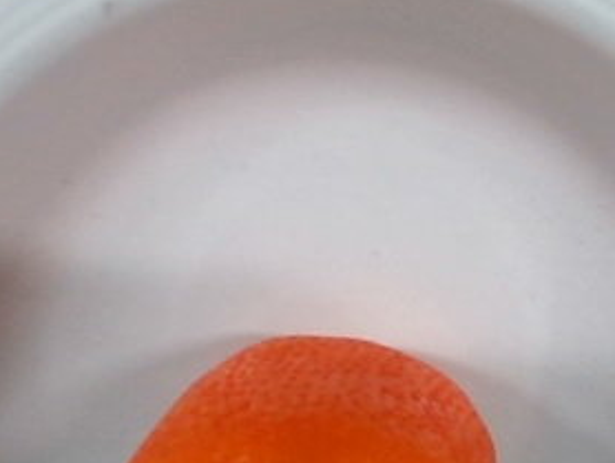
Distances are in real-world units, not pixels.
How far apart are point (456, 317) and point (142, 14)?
0.254ft

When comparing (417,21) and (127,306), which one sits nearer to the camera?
(417,21)

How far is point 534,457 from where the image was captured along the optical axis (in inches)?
6.39

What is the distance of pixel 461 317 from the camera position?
0.525ft

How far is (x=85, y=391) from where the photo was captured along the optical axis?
0.17m

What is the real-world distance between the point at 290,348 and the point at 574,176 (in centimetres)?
5.8

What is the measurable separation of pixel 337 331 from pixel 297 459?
4.9 centimetres

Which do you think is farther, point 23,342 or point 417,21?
point 23,342

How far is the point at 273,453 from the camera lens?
11.7cm

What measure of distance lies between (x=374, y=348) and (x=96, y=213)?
0.06 metres

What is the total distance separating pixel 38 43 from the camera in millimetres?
140

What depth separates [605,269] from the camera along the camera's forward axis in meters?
0.15

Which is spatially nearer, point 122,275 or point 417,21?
point 417,21

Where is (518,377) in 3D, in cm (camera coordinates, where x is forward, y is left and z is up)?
(16.0, -4.0, -2.8)

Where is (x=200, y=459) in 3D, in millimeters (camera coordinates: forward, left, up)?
(119, 15, -31)

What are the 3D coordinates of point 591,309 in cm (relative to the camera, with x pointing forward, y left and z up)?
(15.5, -5.2, -1.4)

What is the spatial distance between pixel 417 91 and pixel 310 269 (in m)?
0.04

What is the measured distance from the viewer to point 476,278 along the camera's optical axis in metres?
0.16

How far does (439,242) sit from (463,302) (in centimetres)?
1.2

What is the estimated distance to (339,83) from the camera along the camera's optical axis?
0.499 ft

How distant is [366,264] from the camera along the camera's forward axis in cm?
16.1
